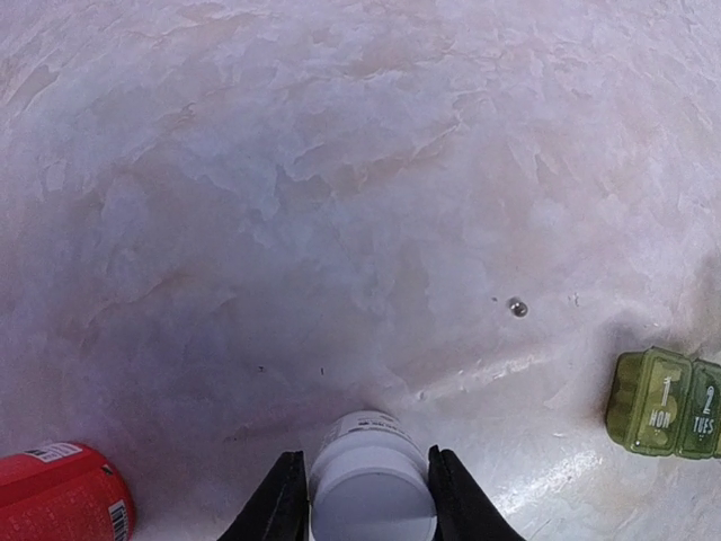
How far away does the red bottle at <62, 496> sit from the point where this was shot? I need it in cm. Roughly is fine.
9 centimeters
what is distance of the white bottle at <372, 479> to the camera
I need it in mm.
77 millimeters
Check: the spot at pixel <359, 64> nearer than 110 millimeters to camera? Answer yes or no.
No
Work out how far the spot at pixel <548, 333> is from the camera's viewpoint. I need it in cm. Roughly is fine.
14 centimeters
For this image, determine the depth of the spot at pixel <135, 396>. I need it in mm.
134 millimeters
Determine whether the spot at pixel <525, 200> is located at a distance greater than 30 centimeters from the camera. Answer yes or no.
No
